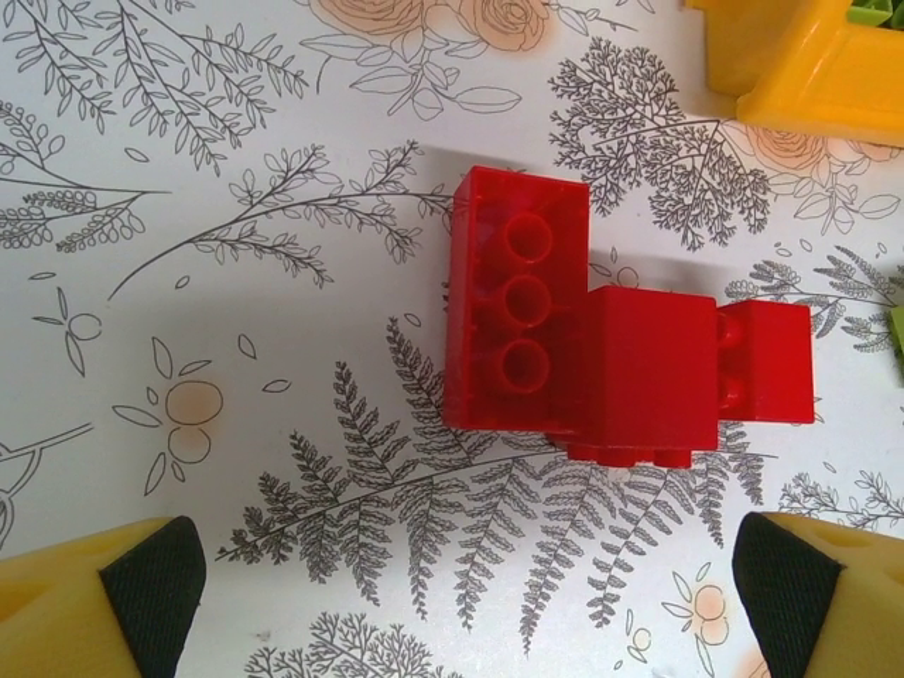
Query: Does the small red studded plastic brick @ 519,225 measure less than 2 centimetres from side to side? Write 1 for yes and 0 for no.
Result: 0
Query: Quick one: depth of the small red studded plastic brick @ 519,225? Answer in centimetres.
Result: About 13.9 centimetres
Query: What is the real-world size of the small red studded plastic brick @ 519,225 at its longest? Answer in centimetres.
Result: About 6.3 centimetres
